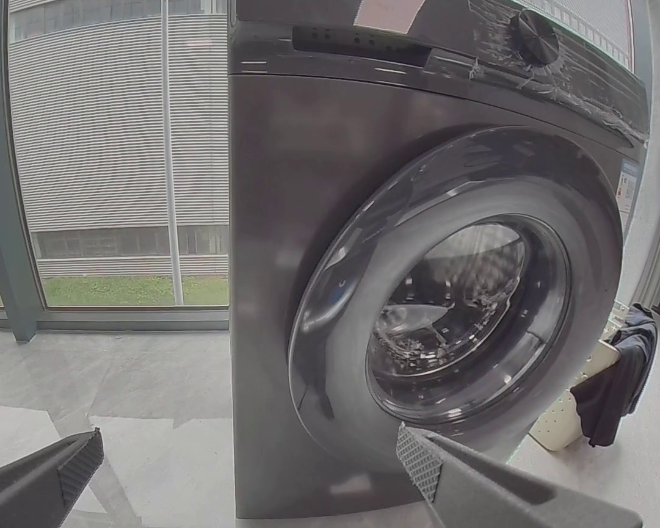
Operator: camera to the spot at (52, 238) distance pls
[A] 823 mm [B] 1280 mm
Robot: A
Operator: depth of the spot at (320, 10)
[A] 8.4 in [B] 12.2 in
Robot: A
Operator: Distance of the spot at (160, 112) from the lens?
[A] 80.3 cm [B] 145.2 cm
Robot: A
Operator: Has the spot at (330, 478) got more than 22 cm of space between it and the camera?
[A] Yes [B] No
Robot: A
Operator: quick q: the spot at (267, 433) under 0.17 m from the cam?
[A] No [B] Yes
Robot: A
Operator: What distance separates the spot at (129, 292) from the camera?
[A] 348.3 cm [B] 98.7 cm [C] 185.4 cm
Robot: B
